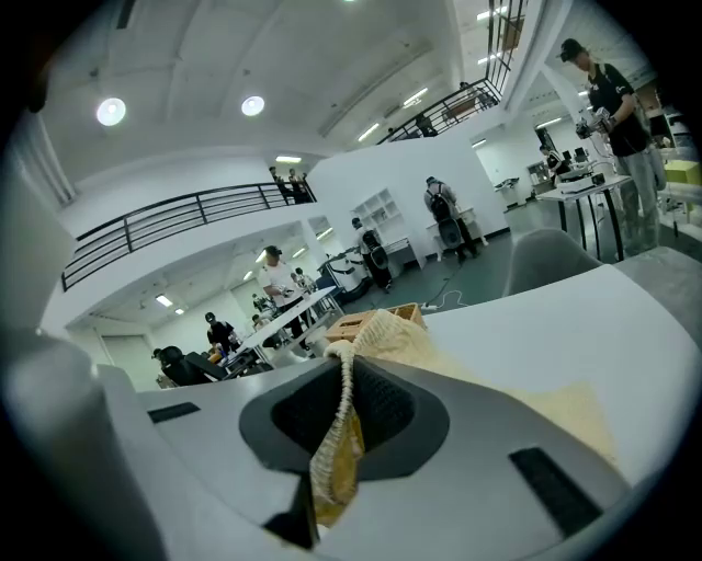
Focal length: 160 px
Which is nearest the camera out of the point at (342, 238) and the point at (433, 279)?
=> The point at (433, 279), by the look of it.
What margin of depth does the point at (237, 196) have over the point at (214, 215)? Answer in metres. Round it.
=> Around 0.4 m deeper.
i need the depth for the point at (461, 362)
Answer in metres. Round it.
=> Its depth is about 0.3 m.
What's the 3D distance the point at (433, 279) to the point at (461, 362)? Answer in metres. Round it.
=> The distance is about 2.5 m.
What distance separates the point at (245, 330) from the camera? Answer in metres. Round it.
=> The point at (245, 330) sits about 6.2 m away.
camera to the point at (325, 308) distance pls
Answer in metres. Round it.
=> Roughly 4.1 m from the viewpoint.
What is the direct line distance between the point at (214, 215) and the point at (342, 238)? Answer in metres. Round it.
=> Approximately 3.2 m.
